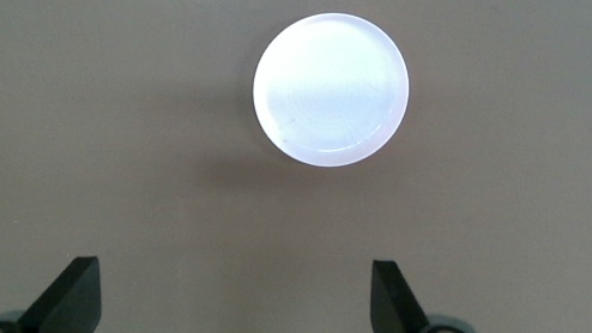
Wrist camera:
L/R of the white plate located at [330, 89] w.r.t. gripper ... right
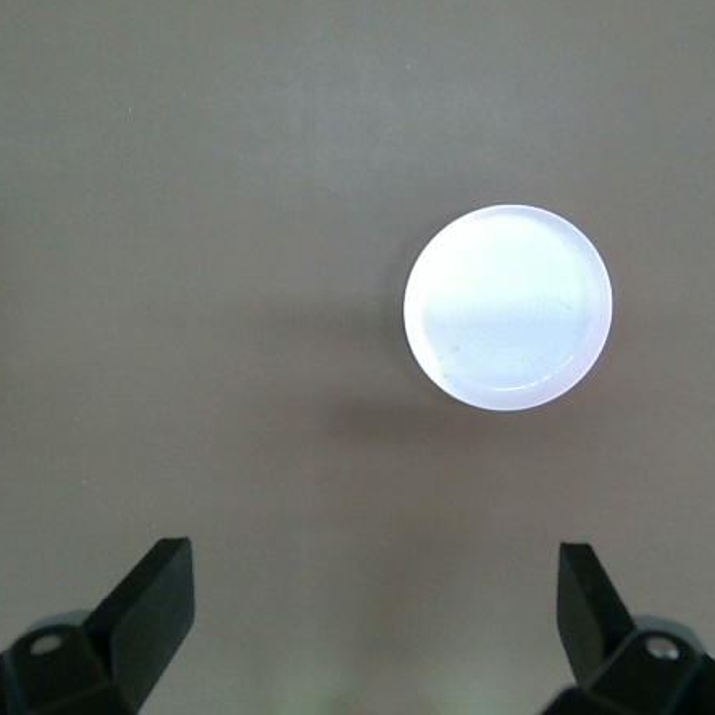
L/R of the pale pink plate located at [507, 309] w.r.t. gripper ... right
